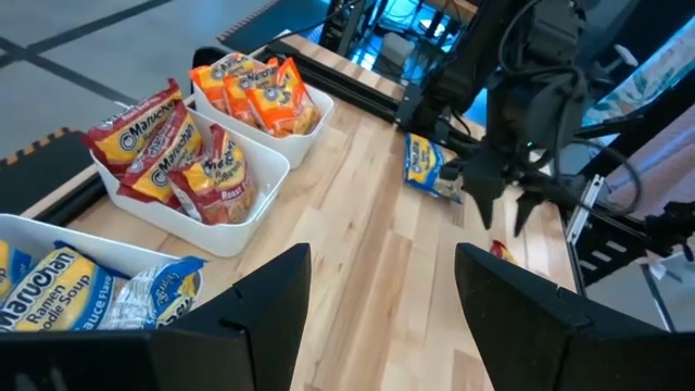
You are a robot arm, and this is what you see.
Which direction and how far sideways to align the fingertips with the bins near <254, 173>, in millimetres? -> left: 148
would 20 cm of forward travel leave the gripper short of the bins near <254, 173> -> yes
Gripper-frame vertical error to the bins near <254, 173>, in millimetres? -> down: 81
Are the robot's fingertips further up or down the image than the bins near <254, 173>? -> down
